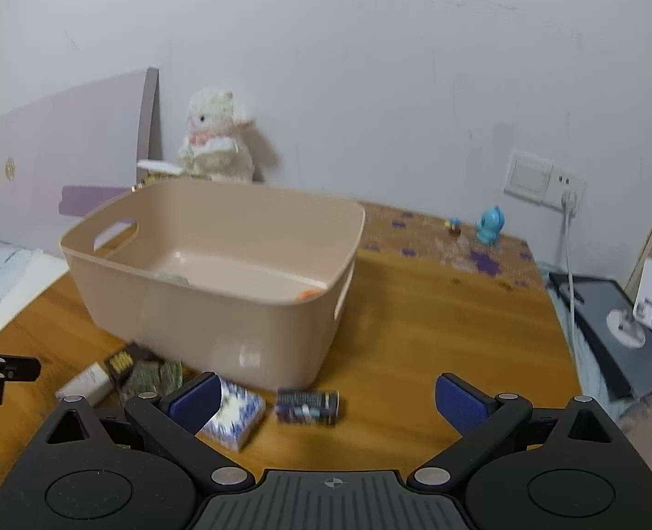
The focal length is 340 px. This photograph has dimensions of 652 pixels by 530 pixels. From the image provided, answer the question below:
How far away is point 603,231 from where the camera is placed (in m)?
0.56

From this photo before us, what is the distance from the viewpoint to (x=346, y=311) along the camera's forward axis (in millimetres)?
399

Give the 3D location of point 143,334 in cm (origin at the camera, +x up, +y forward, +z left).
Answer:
(-6.1, 28.3, 17.0)

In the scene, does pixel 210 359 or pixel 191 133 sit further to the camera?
pixel 191 133

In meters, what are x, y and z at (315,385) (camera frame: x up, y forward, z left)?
(-0.111, 0.305, 0.010)

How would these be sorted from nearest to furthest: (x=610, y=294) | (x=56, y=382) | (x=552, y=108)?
(x=56, y=382) < (x=552, y=108) < (x=610, y=294)

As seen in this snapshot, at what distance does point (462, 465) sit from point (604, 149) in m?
0.73

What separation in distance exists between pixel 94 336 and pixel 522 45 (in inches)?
31.43

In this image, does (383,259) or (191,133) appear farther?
(191,133)

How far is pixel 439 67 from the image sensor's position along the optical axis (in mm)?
529

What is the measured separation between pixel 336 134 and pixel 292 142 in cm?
9.5

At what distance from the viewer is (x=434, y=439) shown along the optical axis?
10.14 inches

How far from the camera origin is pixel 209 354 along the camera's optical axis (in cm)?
26.7

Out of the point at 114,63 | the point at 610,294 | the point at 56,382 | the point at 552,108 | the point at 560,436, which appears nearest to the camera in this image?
the point at 560,436

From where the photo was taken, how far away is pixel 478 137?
1.879ft

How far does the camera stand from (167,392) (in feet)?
0.84

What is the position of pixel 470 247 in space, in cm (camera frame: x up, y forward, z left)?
(3.4, 56.7, -25.3)

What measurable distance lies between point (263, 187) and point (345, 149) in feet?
1.03

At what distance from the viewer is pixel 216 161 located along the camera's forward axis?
0.60 meters

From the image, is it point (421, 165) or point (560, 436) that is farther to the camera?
point (421, 165)

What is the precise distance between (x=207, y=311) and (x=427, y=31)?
59.2cm

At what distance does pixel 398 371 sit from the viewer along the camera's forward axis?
32.5 cm

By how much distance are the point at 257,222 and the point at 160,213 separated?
14.5 cm
